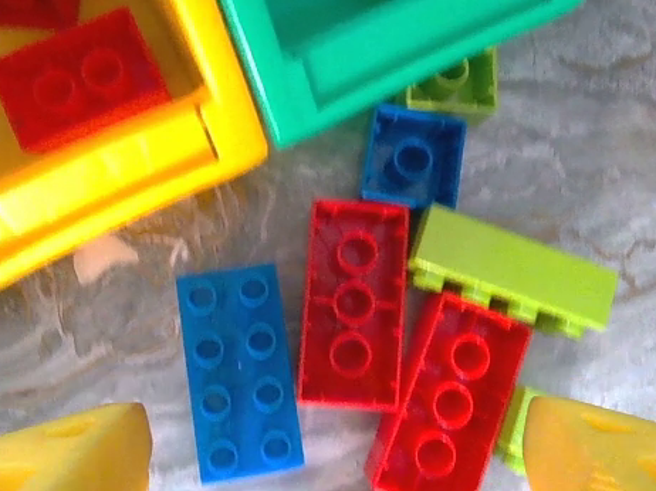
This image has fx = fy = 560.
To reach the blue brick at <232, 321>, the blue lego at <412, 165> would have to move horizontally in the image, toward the left.
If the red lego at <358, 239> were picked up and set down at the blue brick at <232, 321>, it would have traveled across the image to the left.
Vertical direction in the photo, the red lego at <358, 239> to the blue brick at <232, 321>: down.
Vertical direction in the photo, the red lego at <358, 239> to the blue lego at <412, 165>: up.
